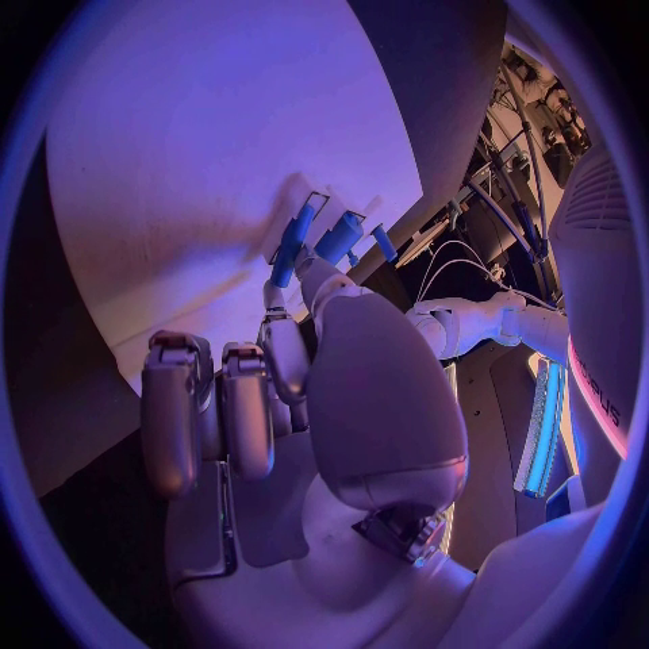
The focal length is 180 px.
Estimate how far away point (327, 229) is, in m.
0.129
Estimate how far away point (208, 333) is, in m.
0.171
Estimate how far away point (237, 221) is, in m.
0.091
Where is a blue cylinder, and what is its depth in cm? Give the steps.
Position in the image: (334, 244)
Endpoints: (332, 230), (351, 248)
Apparent span = sqrt((351 - 332)^2 + (248 - 230)^2) = 26 px
Actual span: about 1.9 cm
Depth = focal length * actual span / apparent span = 180 * 1.9 / 26 = 13.2 cm
